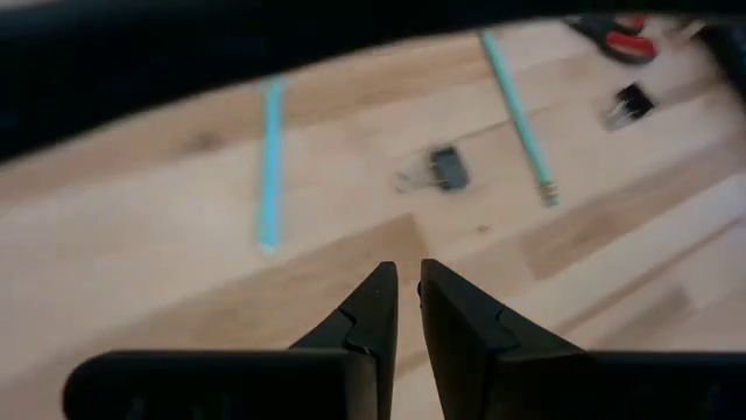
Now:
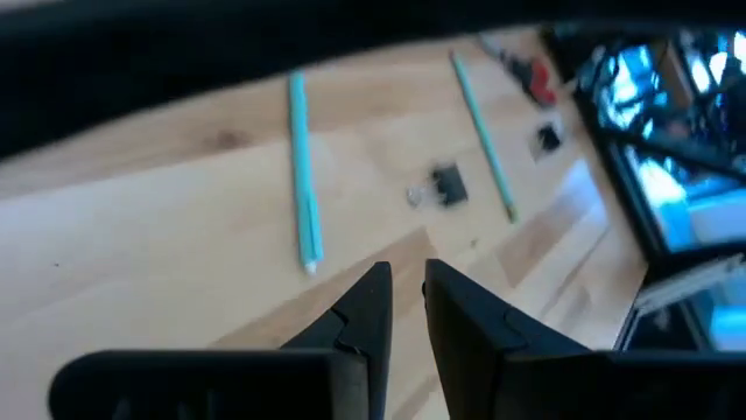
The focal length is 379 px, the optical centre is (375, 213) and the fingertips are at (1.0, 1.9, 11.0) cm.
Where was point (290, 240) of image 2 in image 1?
[250, 227]
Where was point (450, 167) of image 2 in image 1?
[446, 152]
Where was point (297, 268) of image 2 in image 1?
[253, 252]
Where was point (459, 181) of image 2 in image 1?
[459, 166]
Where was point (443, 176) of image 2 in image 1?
[440, 159]
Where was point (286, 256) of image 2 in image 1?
[242, 241]
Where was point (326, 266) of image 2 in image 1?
[287, 249]
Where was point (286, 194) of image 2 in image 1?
[251, 187]
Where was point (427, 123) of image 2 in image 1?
[432, 105]
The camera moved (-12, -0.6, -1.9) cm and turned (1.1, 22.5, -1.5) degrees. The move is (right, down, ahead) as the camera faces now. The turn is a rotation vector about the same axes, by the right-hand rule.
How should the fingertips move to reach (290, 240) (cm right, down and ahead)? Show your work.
Match in image 1: (250, 227)
Lens distortion: small
Corrected for the turn = (250, 227) rotated by (-1.1, -22.5, 1.5) degrees = (48, 232)
Parallax in x = 48 - 290 = -242 px
Pixels from centre = 48 - 375 = -327 px
Depth = (focal length * move right - pixels from centre * move ahead) / parallax = (379 * (-12) - (-327) * (-1.9)) / (-242) = (-4548 - 621.3) / (-242) = -5169.3 / (-242) = 21.4 cm
Right of the camera = (x - centre x) * depth / focal length = (290 - 375) * 21.4 / 379 = -4.8 cm
Down from the camera = (y - centre y) * depth / focal length = (240 - 213) * 21.4 / 379 = 1.5 cm
From the fingertips = (right, down, depth) - fingertips = (-4.8, 1.5, 21.4) - (1.0, 1.9, 11.0) = (-5.8, -0.4, 10.4) cm
If I closed now, would that point be between the fingertips? no
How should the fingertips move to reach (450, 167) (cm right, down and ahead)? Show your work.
Match in image 1: (446, 152)
Lens distortion: small
Corrected for the turn = (446, 152) rotated by (-1.1, -22.5, 1.5) degrees = (297, 159)
Parallax in x = 297 - 450 = -153 px
Pixels from centre = 297 - 375 = -78 px
Depth = (focal length * move right - pixels from centre * move ahead) / parallax = (379 * (-12) - (-78) * (-1.9)) / (-153) = (-4548 - 148.2) / (-153) = -4696.2 / (-153) = 30.7 cm
Right of the camera = (x - centre x) * depth / focal length = (450 - 375) * 30.7 / 379 = 6.1 cm
Down from the camera = (y - centre y) * depth / focal length = (167 - 213) * 30.7 / 379 = -3.7 cm
From the fingertips = (right, down, depth) - fingertips = (6.1, -3.7, 30.7) - (1.0, 1.9, 11.0) = (5.1, -5.6, 19.7) cm
If I closed now, would that point be between the fingertips? no
